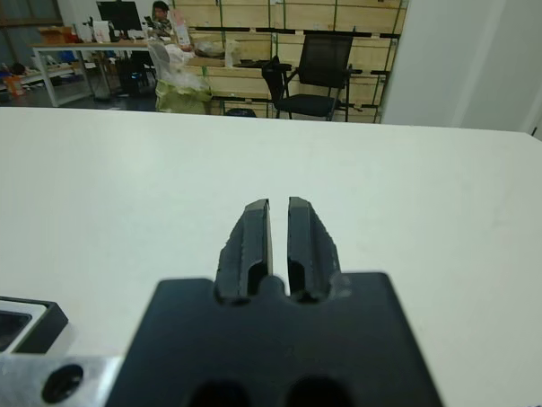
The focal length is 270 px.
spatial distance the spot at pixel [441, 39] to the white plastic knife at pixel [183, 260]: Can't see any white plastic knife
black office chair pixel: [318, 75]
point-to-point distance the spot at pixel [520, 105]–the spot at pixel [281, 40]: 2.01 m
